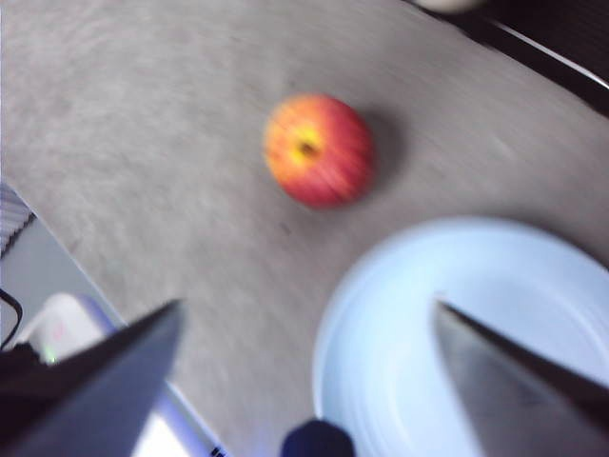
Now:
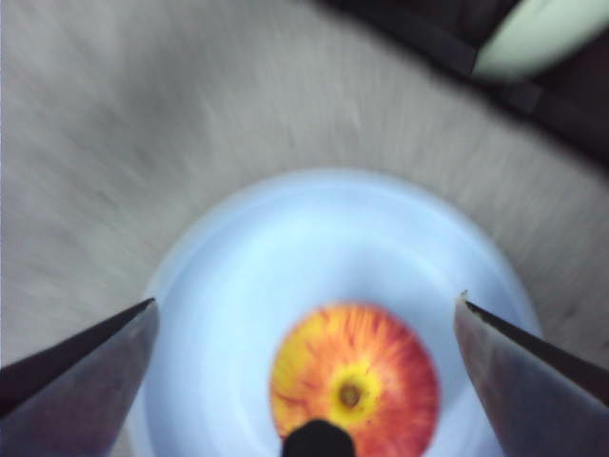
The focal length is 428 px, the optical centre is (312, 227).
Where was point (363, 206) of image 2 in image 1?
[507, 245]
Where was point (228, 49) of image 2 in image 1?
[377, 84]
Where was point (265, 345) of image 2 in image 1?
[414, 359]
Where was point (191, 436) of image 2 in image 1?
[357, 422]
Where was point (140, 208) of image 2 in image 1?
[308, 234]
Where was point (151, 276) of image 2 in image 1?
[320, 292]
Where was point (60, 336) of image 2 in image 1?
[257, 333]
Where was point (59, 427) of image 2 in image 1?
on the gripper
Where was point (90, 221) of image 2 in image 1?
[272, 244]
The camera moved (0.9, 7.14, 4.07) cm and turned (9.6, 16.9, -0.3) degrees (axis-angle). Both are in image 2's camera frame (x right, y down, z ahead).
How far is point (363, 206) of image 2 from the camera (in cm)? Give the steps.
In image 1: (507, 245)
Lens distortion: small
Corrected for the turn = (507, 245) rotated by (-9.6, -16.9, 0.3) degrees = (371, 315)
Parallax in y = 315 - 206 = 109 px
Pixels from centre = 315 - 227 = 88 px
Depth = (focal length * move down - pixels from centre * move ahead) / parallax = (428 * 7.14 - 88 * 4.07) / 109 = (3055.92 - 358.16) / 109 = 2697.76 / 109 = 24.8 cm
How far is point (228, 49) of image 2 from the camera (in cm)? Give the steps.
In image 1: (377, 84)
Lens distortion: small
Corrected for the turn = (377, 84) rotated by (-9.6, -16.9, 0.3) degrees = (250, 161)
Parallax in y = 161 - 49 = 112 px
Pixels from centre = 161 - 227 = -66 px
Depth = (focal length * move down - pixels from centre * move ahead) / parallax = (428 * 7.14 - (-66) * 4.07) / 112 = (3055.92 - (-268.62)) / 112 = 3324.54 / 112 = 29.7 cm
